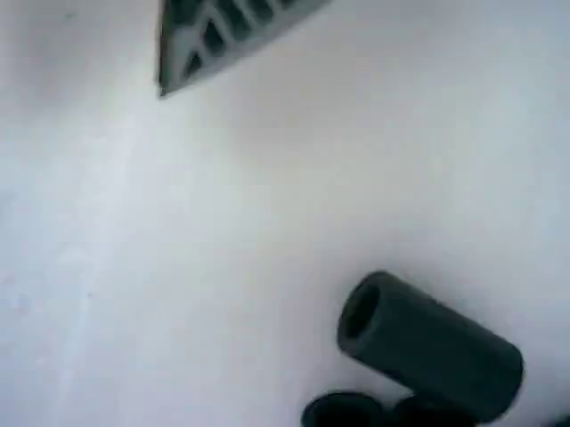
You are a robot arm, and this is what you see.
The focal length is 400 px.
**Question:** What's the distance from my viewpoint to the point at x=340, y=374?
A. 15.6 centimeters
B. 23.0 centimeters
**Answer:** A

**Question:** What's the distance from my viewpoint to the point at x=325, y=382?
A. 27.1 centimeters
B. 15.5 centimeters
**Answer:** B

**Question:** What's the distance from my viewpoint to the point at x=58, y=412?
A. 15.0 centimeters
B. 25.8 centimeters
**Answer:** A

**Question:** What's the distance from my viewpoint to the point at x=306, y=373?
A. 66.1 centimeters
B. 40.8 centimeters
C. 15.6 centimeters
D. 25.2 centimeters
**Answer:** C

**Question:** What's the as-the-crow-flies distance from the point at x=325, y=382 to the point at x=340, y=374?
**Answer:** 0.7 centimeters.

